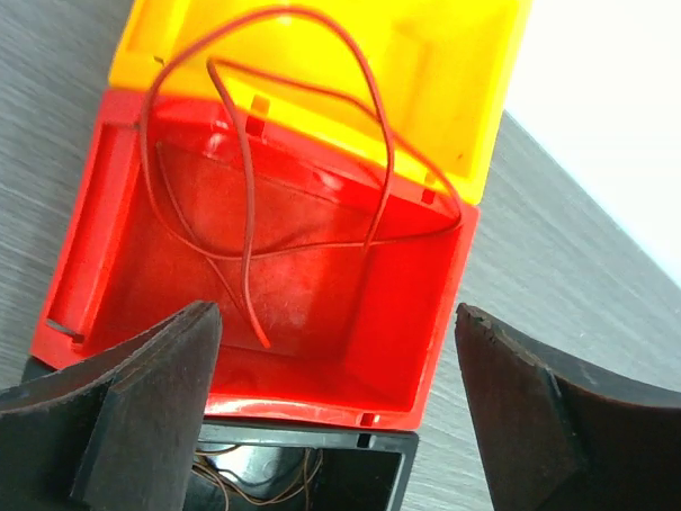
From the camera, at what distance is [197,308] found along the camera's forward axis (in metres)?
0.137

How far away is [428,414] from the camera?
0.325m

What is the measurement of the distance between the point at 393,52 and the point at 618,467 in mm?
273

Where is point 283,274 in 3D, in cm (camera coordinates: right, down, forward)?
(-3.4, 1.1, 26.5)

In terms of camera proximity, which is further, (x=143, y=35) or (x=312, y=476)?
(x=312, y=476)

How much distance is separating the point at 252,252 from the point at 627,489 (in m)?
0.217

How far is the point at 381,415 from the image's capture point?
0.693 feet

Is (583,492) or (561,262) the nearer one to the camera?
(583,492)

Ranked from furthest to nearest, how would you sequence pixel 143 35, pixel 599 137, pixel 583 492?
pixel 599 137
pixel 143 35
pixel 583 492

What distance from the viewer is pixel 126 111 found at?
0.599 ft

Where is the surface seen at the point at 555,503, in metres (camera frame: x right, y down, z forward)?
(0.040, 0.046, 0.080)

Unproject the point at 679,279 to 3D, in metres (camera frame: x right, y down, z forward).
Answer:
(0.364, 0.026, 0.464)

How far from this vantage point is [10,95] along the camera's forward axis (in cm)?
20.2

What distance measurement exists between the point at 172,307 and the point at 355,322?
11.2cm

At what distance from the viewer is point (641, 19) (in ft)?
0.830

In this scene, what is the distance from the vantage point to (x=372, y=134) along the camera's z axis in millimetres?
283

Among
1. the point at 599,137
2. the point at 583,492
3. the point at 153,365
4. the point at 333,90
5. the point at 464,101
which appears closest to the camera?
the point at 583,492

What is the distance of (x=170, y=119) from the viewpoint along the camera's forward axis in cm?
18.2

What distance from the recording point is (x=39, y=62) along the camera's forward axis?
20.6 centimetres

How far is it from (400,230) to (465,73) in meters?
0.097

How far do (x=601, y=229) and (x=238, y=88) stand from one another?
0.359m

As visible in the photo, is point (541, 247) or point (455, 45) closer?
point (455, 45)

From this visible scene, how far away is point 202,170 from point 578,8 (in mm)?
244
